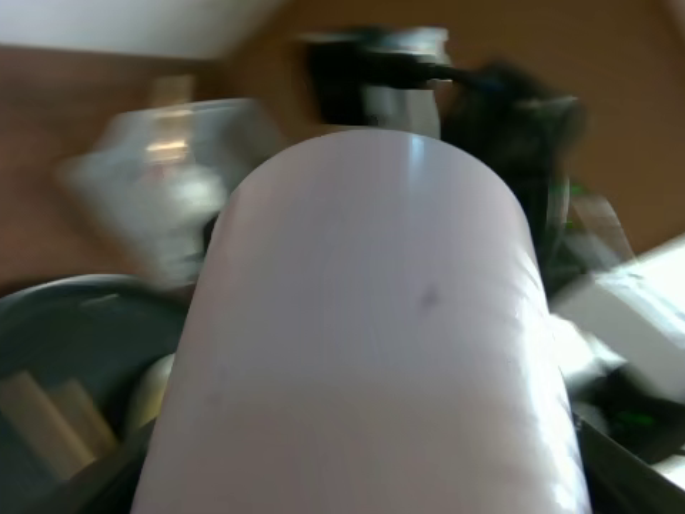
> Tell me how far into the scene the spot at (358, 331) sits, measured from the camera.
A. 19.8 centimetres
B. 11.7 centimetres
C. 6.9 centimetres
C. 6.9 centimetres
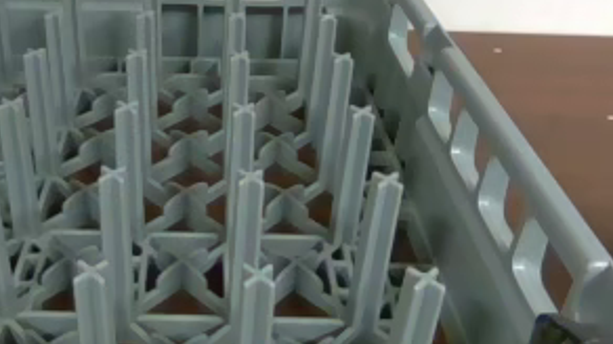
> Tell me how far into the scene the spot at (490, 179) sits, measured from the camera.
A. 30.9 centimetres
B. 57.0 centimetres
A. 30.9 centimetres
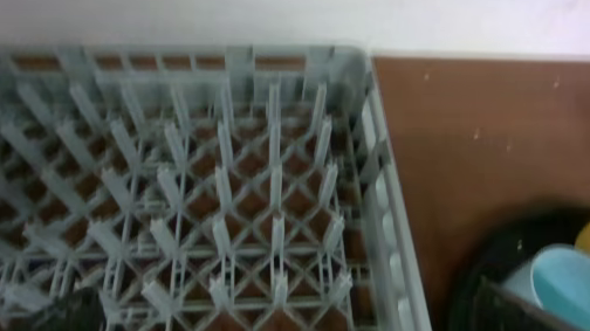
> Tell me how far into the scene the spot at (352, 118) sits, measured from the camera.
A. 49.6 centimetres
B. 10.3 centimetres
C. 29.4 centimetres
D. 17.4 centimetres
A. 49.6 centimetres
